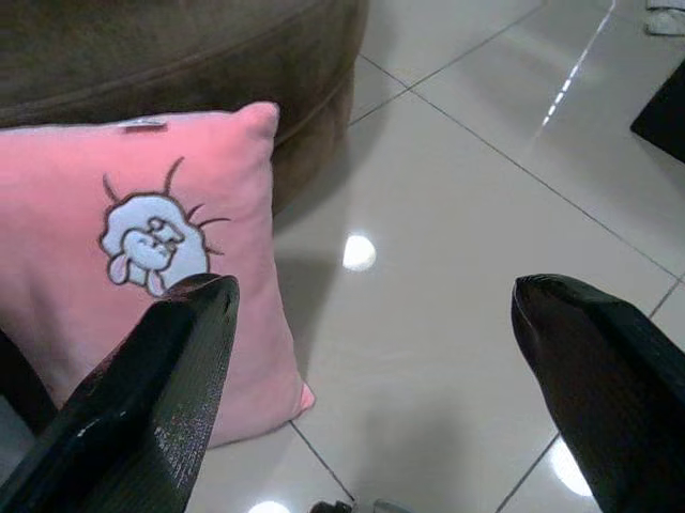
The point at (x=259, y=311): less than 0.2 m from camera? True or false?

false

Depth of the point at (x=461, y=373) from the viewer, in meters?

around 0.563 m

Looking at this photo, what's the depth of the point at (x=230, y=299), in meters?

around 0.099 m

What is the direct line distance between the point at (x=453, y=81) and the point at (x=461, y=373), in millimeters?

around 581 mm

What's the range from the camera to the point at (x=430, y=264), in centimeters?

around 64.5 cm

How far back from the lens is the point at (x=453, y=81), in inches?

around 33.8 in

